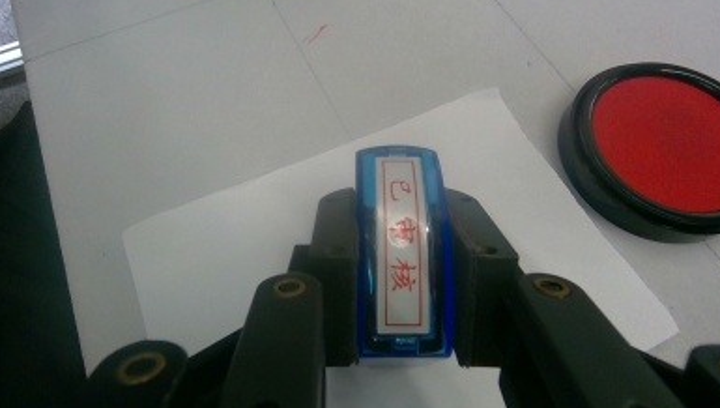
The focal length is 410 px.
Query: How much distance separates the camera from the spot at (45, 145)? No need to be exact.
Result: 0.15 metres
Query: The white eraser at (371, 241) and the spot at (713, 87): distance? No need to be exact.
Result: I don't see the white eraser anywhere in the frame.
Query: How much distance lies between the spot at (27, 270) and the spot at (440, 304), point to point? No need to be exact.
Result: 0.18 metres
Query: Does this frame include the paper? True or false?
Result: true
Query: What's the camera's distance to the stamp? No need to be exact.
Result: 0.07 metres
